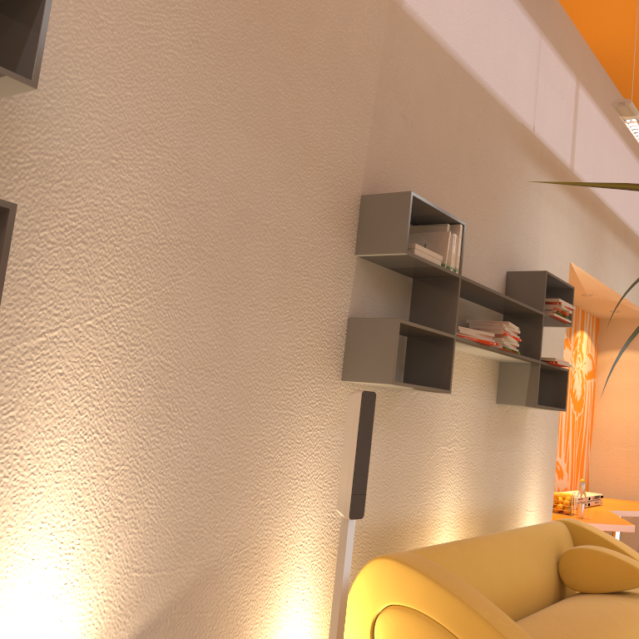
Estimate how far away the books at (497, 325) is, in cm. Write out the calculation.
Endpoints: (468, 323), (519, 328)
True size ≈ 27.3 cm
Size in the image = √((519 − 468)² + (328 − 323)²) = 51 px
Focal length ≈ 740 px
Distance from the camera = focal length × true size / size in the image = 740 × 27.3 / 51 = 396.1 cm
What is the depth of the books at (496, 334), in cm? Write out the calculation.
Endpoints: (477, 330), (520, 338)
True size ≈ 23.4 cm
Size in the image = √((520 − 477)² + (338 − 330)²) = 44 px
Distance from the camera = focal length × true size / size in the image = 740 × 23.4 / 44 = 393.5 cm
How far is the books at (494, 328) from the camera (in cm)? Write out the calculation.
Endpoints: (468, 326), (519, 328)
True size ≈ 26.9 cm
Size in the image = √((519 − 468)² + (328 − 326)²) = 51 px
Distance from the camera = focal length × true size / size in the image = 740 × 26.9 / 51 = 390.3 cm
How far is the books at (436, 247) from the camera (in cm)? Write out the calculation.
Endpoints: (408, 238), (450, 238)
True size ≈ 18.9 cm
Size in the image = 450 − 408 = 42 px
Distance from the camera = focal length × true size / size in the image = 740 × 18.9 / 42 = 333.0 cm
